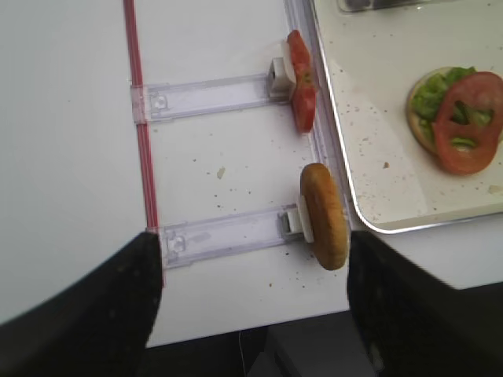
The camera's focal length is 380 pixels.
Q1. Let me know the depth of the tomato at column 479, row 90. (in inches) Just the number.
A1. 13.7

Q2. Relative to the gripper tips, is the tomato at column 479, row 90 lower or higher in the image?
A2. higher

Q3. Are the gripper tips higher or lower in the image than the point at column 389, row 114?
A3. lower

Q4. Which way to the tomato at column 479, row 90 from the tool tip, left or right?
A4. right

